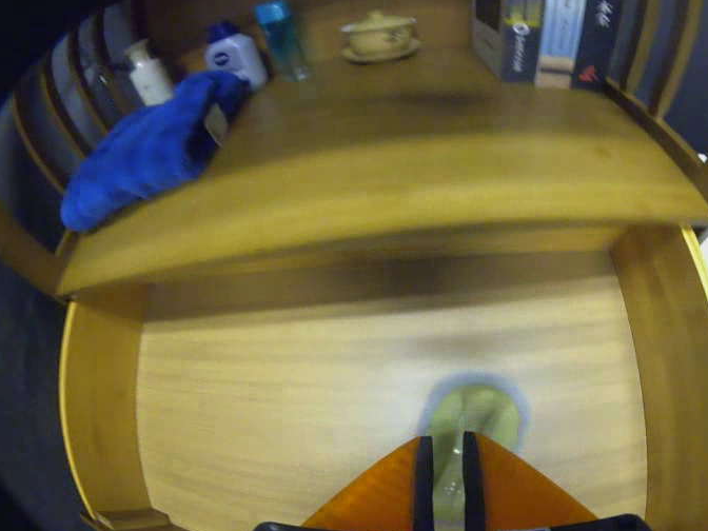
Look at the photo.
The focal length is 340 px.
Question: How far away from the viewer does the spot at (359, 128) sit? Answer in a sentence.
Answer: The distance between the camera and the spot at (359, 128) comes out to 238 mm.

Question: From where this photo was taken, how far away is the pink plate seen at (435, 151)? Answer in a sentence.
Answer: I don't see a pink plate.

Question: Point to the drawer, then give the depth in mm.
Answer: (264, 389), 251 mm

